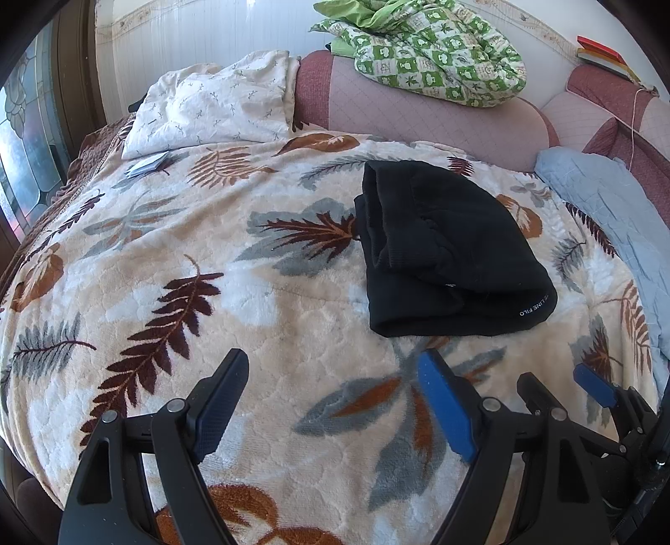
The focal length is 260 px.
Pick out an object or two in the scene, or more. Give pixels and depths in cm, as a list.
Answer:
- leaf-print blanket (251, 294): 19.1 cm

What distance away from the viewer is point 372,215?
0.222 metres

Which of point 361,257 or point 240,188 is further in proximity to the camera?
point 240,188

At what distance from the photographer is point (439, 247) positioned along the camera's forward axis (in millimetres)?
174

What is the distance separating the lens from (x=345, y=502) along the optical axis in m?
0.108

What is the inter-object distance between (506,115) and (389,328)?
0.656 metres

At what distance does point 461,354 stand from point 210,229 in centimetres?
27.1

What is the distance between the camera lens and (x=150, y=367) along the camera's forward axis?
0.481 ft

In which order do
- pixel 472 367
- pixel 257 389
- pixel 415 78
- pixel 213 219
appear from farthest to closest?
pixel 415 78
pixel 213 219
pixel 472 367
pixel 257 389

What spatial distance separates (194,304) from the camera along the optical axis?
187 mm

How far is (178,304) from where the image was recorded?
0.185m

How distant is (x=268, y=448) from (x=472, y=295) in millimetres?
178

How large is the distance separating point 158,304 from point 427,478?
0.239 metres

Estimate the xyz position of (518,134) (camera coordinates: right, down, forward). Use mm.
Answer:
(482, -385, 460)

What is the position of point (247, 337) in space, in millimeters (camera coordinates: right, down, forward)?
(-61, 40, 173)

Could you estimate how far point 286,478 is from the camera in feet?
0.381

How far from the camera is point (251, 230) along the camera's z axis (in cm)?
25.8

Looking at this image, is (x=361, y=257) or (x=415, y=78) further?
(x=415, y=78)
